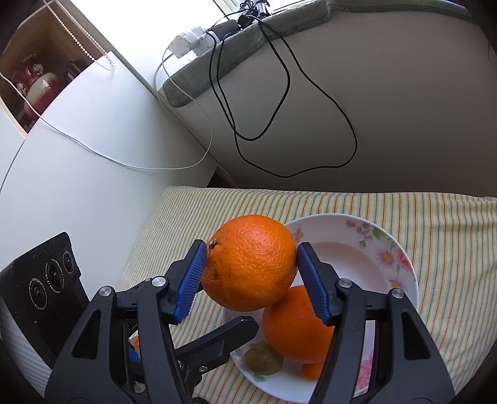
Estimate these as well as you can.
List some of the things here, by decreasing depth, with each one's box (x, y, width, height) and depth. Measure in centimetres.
- white power adapter: [168, 26, 46, 32]; 28.9 cm
- white floral plate: [231, 213, 188, 190]; 14.7 cm

